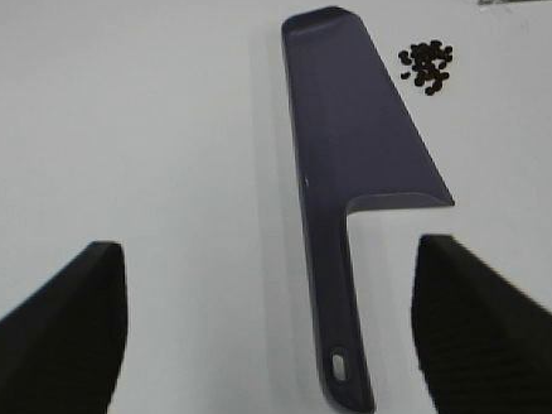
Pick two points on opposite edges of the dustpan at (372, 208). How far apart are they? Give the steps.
Physical span ≈ 11.5 cm
Edges: (301, 217), (452, 200)
Apparent span = sqrt((452 - 301)^2 + (217 - 200)^2) = 152 px
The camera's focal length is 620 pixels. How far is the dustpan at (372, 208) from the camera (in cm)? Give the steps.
Depth = focal length * physical span / apparent span = 620 * 11.5 / 152 = 46.9 cm
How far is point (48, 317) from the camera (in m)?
0.088
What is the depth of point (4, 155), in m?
0.474
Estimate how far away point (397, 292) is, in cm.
42.1
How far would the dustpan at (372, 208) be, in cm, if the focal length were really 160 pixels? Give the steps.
Depth = focal length * physical span / apparent span = 160 * 11.5 / 152 = 12.1 cm
